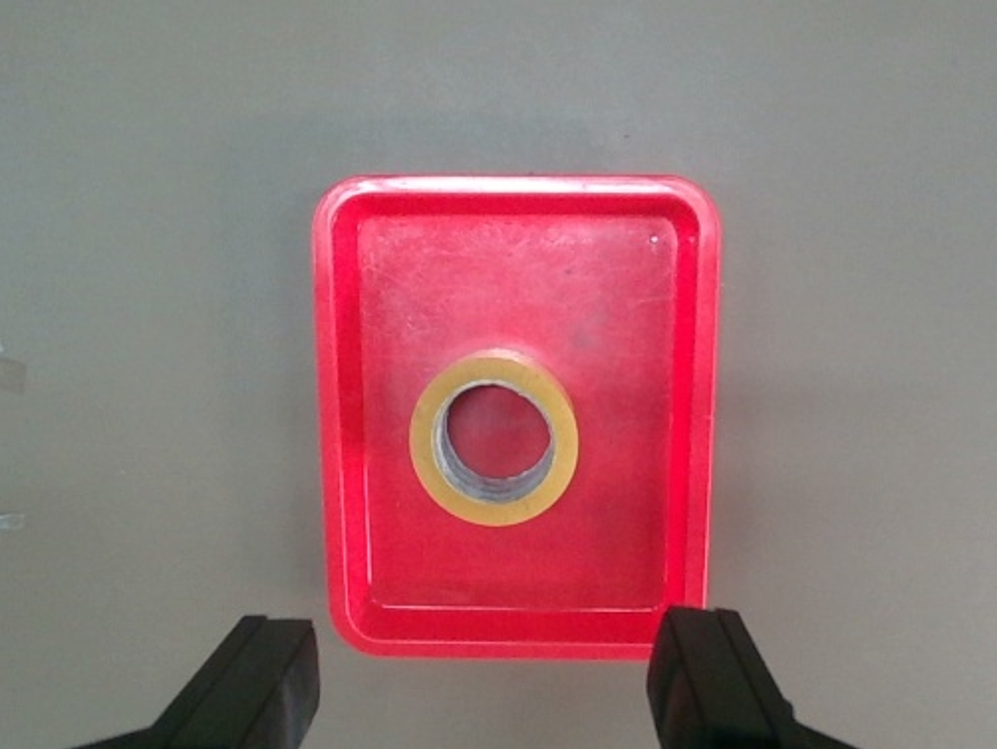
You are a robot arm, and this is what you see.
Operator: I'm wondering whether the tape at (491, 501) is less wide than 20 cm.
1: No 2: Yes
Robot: 2
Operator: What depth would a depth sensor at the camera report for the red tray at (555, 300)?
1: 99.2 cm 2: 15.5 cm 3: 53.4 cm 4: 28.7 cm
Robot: 3
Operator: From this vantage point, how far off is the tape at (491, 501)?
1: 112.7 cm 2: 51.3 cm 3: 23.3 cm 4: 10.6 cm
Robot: 2
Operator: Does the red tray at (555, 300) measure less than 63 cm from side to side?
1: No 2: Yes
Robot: 2
